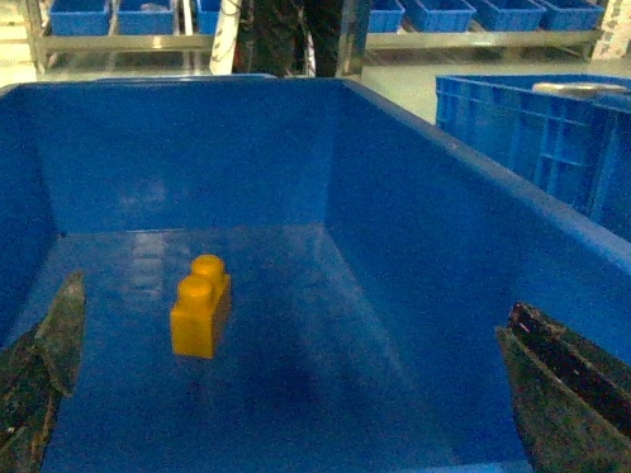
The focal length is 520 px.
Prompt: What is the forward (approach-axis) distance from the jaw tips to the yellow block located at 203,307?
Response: About 21.4 cm, forward only.

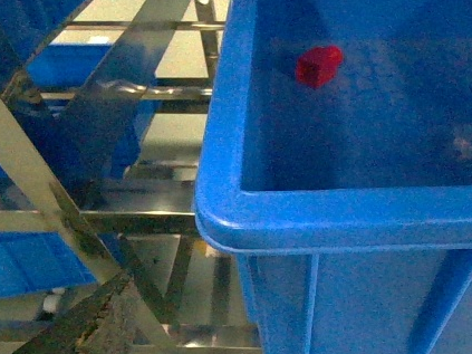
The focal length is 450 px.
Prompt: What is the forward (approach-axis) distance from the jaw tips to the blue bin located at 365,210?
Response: About 5.8 cm, forward only.

